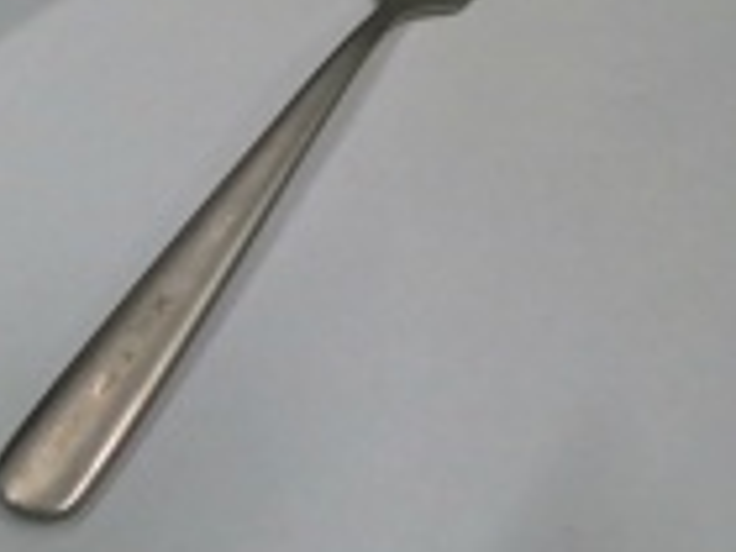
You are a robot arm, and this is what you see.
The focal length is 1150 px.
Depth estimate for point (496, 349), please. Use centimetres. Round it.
It's about 18 cm away.
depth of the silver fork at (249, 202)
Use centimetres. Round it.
Its depth is about 19 cm.
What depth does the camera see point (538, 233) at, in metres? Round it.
It's 0.20 m away.
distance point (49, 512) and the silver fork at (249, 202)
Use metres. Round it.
Around 0.07 m, point to point.
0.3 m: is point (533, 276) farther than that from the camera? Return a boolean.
False
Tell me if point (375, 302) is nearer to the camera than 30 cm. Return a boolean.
True
